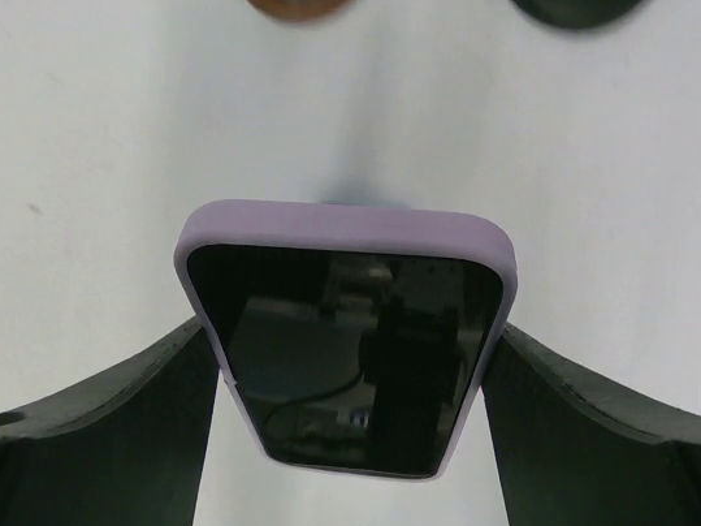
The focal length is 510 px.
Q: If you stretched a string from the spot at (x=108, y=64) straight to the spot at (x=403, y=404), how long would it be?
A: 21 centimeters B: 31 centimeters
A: B
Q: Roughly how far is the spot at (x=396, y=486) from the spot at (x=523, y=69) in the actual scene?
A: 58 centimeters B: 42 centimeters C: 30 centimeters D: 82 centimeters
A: C
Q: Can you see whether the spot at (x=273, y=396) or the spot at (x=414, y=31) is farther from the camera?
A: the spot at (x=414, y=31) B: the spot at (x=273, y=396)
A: A
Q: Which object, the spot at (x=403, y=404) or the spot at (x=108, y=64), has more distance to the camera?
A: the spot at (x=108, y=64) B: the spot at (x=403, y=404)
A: A
